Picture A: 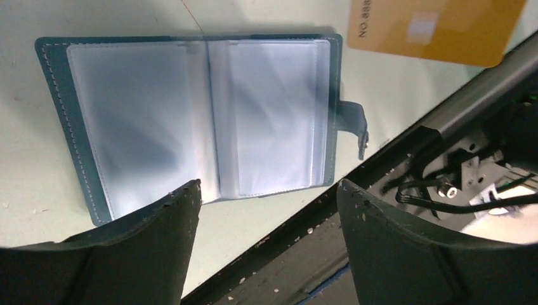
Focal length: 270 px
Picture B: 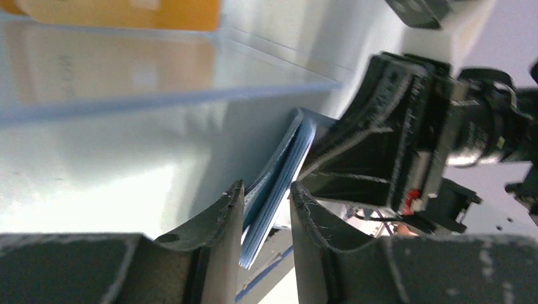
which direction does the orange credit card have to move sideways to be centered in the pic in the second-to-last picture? left
